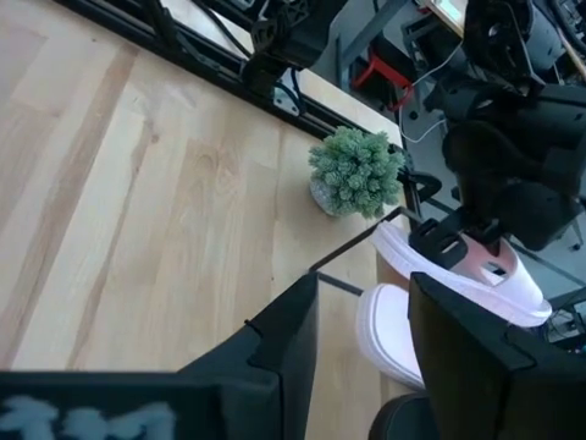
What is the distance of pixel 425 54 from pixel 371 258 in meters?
2.489

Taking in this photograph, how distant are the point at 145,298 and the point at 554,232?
39.5 centimetres

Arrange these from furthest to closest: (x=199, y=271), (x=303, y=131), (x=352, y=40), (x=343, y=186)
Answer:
(x=352, y=40) → (x=303, y=131) → (x=343, y=186) → (x=199, y=271)

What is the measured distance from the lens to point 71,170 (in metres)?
0.436

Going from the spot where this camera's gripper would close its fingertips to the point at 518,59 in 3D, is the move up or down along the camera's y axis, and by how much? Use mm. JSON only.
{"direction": "up", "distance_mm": 143}

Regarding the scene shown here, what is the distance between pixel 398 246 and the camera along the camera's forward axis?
14.97 inches

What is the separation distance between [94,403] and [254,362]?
1.07 inches

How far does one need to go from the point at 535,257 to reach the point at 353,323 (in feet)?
10.627

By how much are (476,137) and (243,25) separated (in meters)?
0.564

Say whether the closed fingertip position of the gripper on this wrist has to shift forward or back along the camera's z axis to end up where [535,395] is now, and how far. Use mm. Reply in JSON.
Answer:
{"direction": "back", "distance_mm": 59}

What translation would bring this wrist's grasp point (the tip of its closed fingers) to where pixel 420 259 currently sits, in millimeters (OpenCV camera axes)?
(103, 19, 260)

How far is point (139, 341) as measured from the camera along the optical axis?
39.3 centimetres

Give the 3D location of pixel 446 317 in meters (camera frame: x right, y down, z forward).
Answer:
(0.030, 0.019, 0.075)

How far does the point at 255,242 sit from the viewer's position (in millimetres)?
529

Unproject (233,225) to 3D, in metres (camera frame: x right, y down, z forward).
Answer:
(-0.076, 0.007, 0.522)

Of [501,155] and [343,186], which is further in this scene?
[343,186]

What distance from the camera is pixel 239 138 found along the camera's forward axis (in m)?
0.605

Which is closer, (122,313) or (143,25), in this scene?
(122,313)

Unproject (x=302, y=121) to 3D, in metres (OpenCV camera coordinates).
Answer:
(0.017, -0.170, 0.685)

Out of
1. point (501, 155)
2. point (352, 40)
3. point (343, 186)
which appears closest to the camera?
point (501, 155)

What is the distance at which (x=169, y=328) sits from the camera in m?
0.416

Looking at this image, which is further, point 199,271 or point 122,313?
point 199,271

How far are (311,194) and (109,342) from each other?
1.149ft

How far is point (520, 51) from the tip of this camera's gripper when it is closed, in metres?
0.280

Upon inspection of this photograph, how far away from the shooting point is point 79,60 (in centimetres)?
50.8

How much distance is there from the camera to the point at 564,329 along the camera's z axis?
8.233 ft

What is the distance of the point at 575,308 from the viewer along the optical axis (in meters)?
2.463
